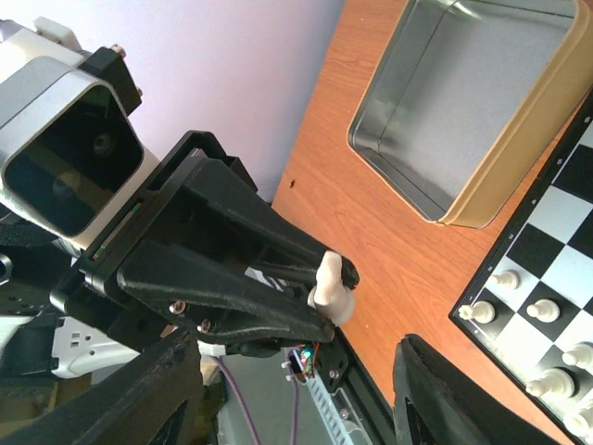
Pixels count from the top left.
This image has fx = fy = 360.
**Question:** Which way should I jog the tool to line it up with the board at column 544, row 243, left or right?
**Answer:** To line up with the board at column 544, row 243, the gripper must shift right.

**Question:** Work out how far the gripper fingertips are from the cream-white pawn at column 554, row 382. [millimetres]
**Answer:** From the fingertips, the distance to the cream-white pawn at column 554, row 382 comes to 237 millimetres.

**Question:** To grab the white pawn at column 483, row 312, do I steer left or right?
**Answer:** Aligning the TCP with the white pawn at column 483, row 312 requires a shift to the right.

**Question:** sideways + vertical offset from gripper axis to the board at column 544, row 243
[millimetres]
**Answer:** The alignment correction needed for the board at column 544, row 243 in the gripper frame is 181 millimetres right and 65 millimetres down.

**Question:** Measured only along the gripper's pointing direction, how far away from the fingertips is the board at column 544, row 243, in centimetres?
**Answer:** To be level with the board at column 544, row 243, the gripper must still advance 16.1 centimetres.

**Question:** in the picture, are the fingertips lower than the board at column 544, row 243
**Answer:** Yes.

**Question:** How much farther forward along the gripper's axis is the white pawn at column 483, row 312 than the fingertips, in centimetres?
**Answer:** The forward offset of the white pawn at column 483, row 312 from the gripper's fingertips along the gripper's pointing direction is 15.6 centimetres.

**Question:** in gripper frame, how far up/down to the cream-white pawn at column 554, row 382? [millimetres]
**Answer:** The TCP, moving up or down in the gripper's frame to center on the cream-white pawn at column 554, row 382, needs to go 134 millimetres down.

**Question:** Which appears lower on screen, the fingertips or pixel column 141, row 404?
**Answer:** Pixel column 141, row 404 is lower in the image.

